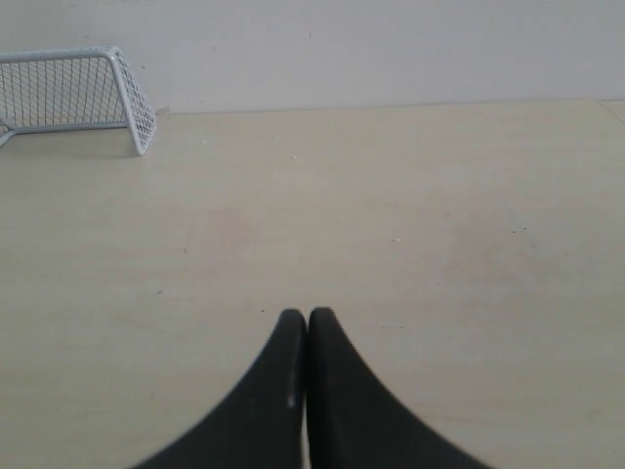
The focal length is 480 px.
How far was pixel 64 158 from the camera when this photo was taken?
573mm

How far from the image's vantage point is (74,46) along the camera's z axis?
0.615 metres

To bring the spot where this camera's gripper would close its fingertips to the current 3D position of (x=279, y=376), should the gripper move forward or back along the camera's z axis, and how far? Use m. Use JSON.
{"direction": "back", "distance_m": 0.036}

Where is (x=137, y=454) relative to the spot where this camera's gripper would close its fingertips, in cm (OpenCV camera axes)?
(-9.7, 10.3, 15.3)

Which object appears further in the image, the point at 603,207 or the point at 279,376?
the point at 603,207

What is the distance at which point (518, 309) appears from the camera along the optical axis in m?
0.345

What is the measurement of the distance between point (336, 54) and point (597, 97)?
1.131 feet

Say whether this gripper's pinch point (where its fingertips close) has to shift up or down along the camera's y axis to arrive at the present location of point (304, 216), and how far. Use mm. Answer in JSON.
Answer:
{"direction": "up", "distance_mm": 31}

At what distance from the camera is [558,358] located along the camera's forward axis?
1.018ft

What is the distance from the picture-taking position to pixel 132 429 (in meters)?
0.286

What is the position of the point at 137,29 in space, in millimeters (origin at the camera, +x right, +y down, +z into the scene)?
(-215, -229, 600)

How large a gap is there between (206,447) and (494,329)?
0.306 m

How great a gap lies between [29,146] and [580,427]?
2.086ft

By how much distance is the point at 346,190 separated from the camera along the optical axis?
485 mm

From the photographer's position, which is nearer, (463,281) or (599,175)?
(463,281)

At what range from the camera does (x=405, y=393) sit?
29.5 centimetres

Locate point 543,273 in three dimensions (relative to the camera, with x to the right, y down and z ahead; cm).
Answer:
(17.9, 4.5, 37.3)

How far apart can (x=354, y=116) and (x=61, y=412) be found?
1.520 ft

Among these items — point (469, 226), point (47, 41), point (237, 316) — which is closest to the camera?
point (237, 316)

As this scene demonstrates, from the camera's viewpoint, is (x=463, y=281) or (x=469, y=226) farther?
(x=469, y=226)

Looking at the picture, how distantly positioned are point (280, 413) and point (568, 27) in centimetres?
64.7

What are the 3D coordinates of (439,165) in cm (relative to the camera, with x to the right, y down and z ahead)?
(13.7, -5.3, 51.5)

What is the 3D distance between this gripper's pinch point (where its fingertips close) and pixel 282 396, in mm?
43

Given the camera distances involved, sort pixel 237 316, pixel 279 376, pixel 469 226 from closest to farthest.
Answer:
pixel 279 376 → pixel 237 316 → pixel 469 226

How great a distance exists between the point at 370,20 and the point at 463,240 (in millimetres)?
314

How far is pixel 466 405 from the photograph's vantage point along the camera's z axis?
0.940 feet

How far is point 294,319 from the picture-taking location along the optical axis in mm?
108
